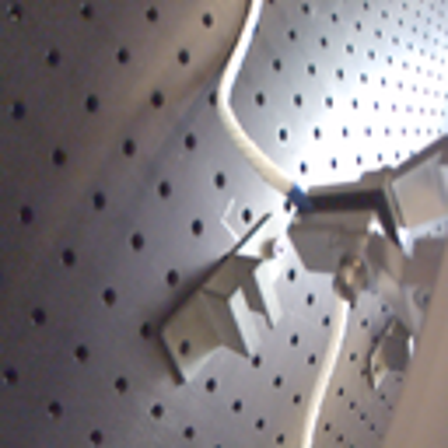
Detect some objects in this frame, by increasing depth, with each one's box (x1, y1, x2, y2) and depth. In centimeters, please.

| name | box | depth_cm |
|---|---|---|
| grey metal bracket | [161, 217, 287, 382] | 19.2 |
| grey metal bracket | [368, 318, 413, 388] | 31.8 |

